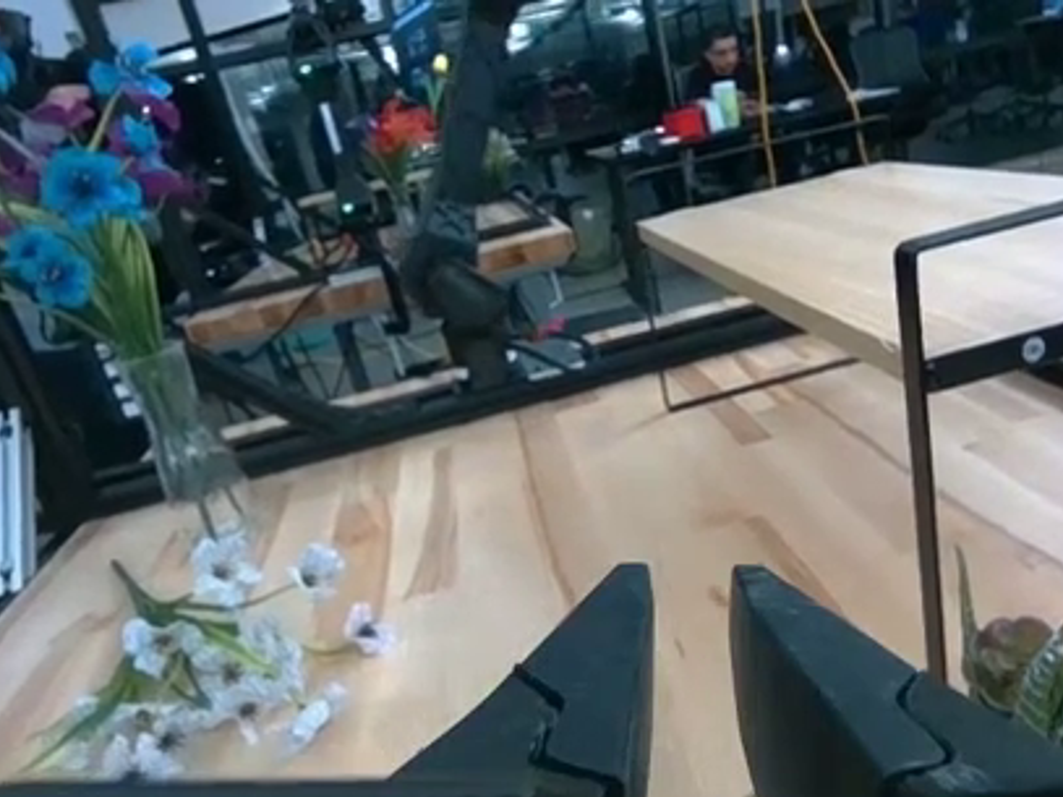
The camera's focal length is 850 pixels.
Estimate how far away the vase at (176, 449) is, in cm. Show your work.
Physical span ≈ 4.6 cm
Endpoints: (153, 458), (217, 435)
Span in pixels = √((217 - 153)² + (458 - 435)²) = 68 px
Distance from the camera = focal length × physical span / span in pixels = 850 × 4.6 / 68 = 57.5 cm
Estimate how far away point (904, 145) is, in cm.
459.0
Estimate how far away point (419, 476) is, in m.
0.66
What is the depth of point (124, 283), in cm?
52.6
